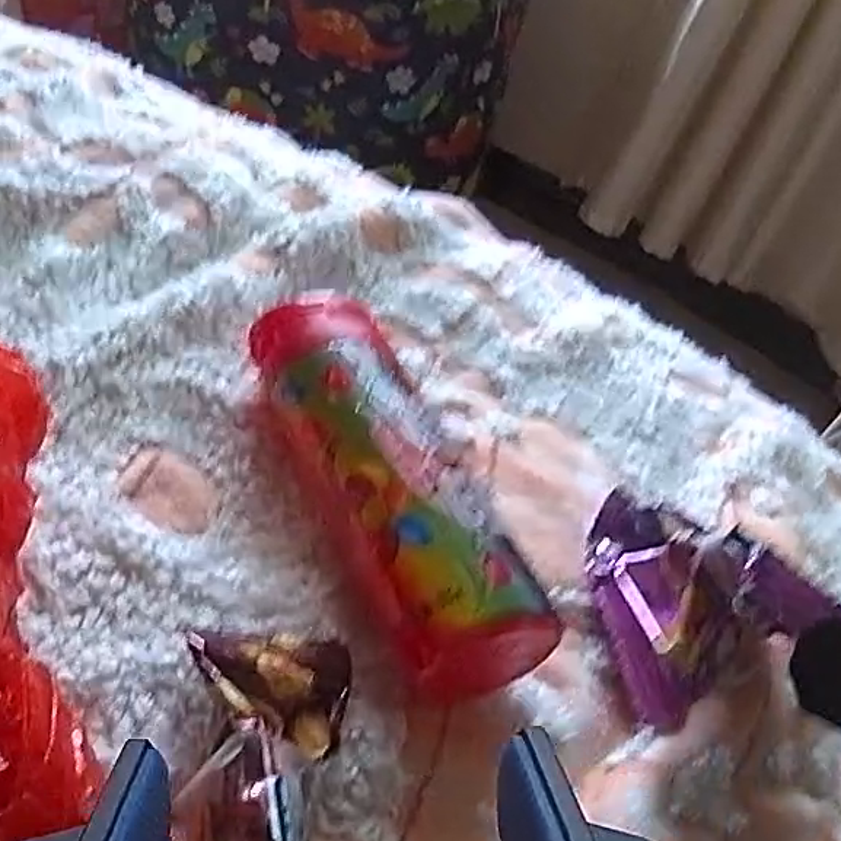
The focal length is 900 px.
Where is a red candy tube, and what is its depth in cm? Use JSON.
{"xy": [449, 588], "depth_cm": 15.8}
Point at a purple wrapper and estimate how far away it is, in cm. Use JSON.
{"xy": [684, 593], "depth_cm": 17.8}
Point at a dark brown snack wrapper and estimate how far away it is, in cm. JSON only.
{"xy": [238, 811], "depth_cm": 13.0}
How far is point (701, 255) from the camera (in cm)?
120.9
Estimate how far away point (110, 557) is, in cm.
16.9
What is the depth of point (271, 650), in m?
0.16
